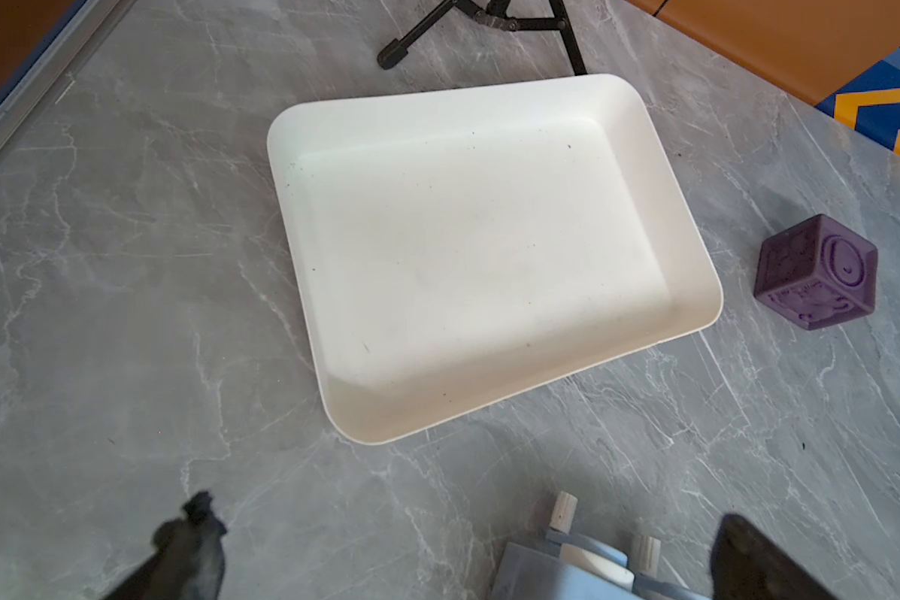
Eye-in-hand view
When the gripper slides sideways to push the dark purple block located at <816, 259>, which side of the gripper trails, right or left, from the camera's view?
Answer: left
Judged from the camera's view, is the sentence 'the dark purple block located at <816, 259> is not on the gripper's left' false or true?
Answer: true
